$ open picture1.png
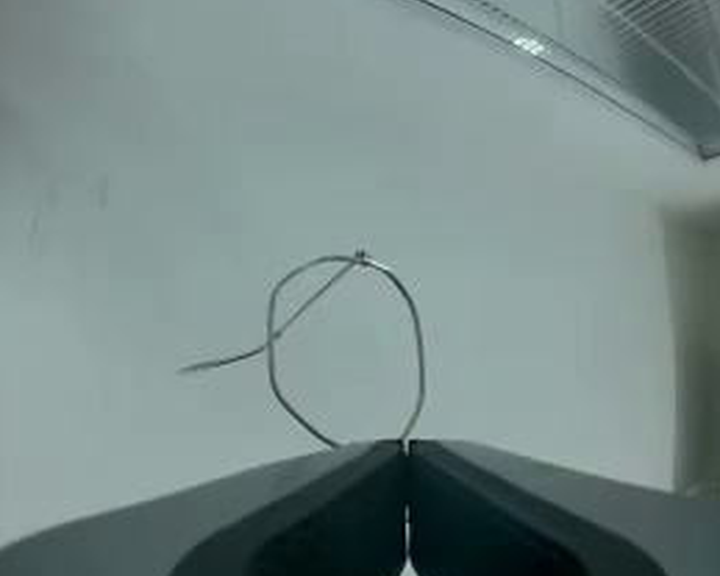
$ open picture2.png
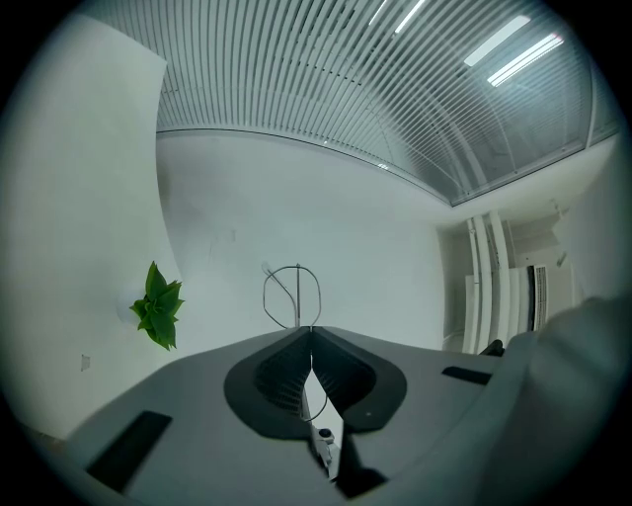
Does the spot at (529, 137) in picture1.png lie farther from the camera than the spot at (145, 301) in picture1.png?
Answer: Yep
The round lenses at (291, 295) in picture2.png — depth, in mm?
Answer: The camera is 645 mm from the round lenses at (291, 295) in picture2.png.
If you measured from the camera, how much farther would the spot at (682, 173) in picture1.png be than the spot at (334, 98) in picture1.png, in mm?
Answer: About 242 mm further away.
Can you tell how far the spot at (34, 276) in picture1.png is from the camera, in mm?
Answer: Around 556 mm.
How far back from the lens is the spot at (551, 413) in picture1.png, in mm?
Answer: About 935 mm.
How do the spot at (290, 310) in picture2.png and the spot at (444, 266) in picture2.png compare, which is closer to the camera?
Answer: the spot at (290, 310) in picture2.png
